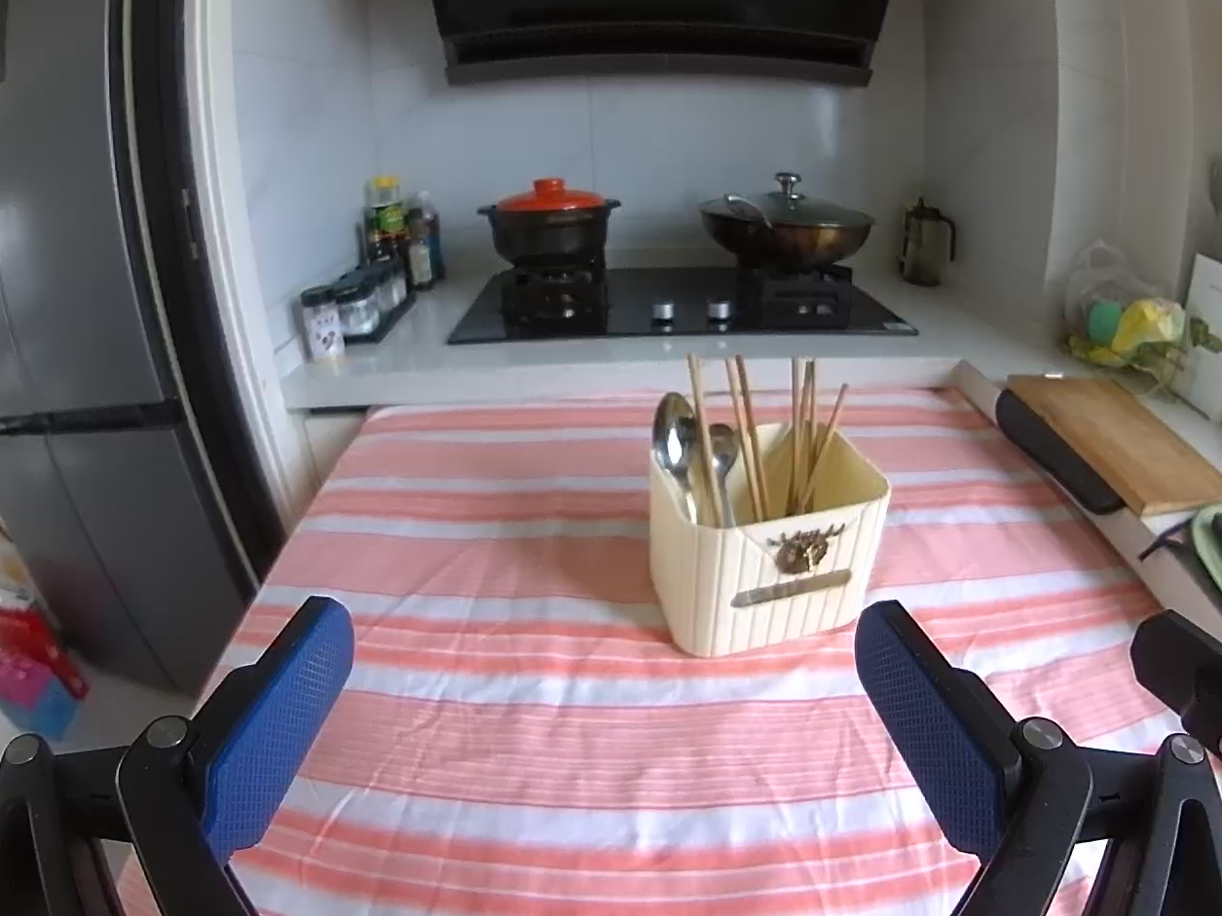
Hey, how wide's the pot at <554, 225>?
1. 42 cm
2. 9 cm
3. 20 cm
3
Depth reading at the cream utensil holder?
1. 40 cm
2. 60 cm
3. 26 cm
1
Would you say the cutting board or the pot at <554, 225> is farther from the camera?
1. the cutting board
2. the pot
2
